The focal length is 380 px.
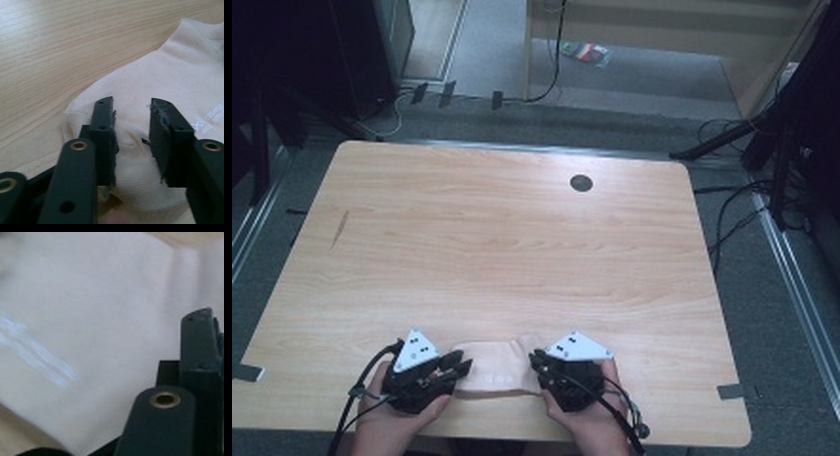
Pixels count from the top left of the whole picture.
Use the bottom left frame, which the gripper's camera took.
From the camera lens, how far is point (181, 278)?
0.429ft

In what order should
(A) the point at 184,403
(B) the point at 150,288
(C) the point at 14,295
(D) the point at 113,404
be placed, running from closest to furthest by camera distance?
1. (A) the point at 184,403
2. (D) the point at 113,404
3. (B) the point at 150,288
4. (C) the point at 14,295

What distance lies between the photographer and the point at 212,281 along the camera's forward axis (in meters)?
0.123

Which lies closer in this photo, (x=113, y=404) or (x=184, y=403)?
(x=184, y=403)

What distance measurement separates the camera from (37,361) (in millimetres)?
129

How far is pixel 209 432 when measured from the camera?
0.238 feet

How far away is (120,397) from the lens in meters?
0.110

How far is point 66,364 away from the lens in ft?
0.406

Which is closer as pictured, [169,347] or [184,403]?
[184,403]

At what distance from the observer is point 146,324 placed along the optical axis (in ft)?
0.403

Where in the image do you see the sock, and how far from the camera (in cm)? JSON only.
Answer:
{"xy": [89, 302], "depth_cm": 13.8}

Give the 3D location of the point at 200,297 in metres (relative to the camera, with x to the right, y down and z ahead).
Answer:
(0.029, -0.015, 0.121)

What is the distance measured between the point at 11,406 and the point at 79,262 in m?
0.059

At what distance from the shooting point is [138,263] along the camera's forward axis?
14.3 cm

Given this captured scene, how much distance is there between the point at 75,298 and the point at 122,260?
0.076ft

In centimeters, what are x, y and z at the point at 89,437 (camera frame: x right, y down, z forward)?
(-0.5, 2.5, 10.5)

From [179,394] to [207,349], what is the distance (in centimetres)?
1.5
